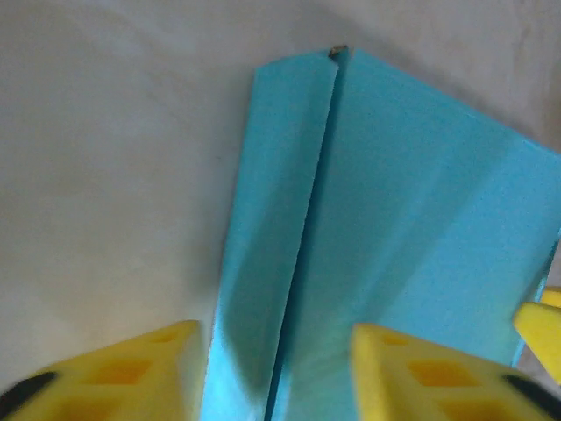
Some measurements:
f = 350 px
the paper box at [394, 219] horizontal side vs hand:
Right.
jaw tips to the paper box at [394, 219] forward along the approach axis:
0.8 inches.
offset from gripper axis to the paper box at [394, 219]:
1.3 inches to the right; 1.0 inches up.
